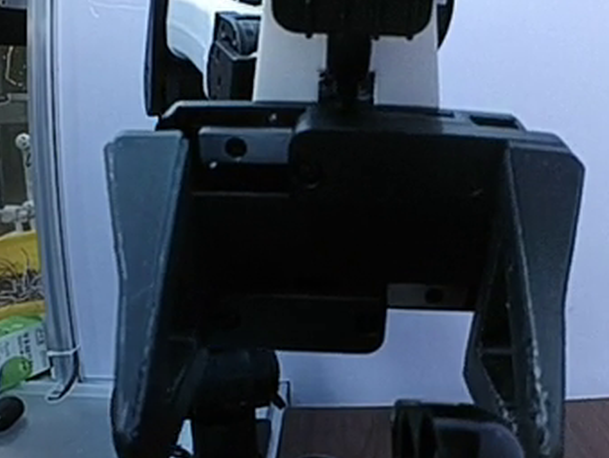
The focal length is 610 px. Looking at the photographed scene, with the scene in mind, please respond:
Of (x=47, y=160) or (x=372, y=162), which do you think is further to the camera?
(x=47, y=160)

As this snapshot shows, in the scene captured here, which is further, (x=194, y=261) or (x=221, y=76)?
(x=221, y=76)

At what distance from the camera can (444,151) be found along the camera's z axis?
0.470ft

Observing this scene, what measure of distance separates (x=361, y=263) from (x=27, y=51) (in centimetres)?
67.8

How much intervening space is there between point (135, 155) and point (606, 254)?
2.339 feet

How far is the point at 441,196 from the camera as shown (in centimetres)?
14.9

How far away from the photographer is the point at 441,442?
7.5cm

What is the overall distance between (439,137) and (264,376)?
0.401 m

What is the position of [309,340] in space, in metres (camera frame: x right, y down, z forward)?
(0.002, 0.031, 0.171)

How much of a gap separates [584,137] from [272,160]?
2.108 feet

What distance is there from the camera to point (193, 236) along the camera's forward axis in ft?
0.495

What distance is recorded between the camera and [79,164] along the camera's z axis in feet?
2.371

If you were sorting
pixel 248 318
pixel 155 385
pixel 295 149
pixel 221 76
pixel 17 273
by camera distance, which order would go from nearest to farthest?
pixel 155 385
pixel 295 149
pixel 248 318
pixel 221 76
pixel 17 273

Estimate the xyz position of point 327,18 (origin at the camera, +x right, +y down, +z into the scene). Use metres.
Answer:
(0.005, -0.047, 0.130)

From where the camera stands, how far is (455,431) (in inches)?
3.01

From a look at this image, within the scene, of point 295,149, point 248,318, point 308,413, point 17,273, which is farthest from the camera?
point 17,273

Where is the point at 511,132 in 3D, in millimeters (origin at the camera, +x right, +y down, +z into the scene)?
(52, -26, 149)

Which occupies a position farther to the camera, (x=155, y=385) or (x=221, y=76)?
(x=221, y=76)

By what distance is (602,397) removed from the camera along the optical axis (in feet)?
2.414

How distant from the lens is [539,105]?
688mm

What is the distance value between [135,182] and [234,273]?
0.046 m

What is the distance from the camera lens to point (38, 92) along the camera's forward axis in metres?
0.698

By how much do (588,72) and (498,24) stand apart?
127 mm
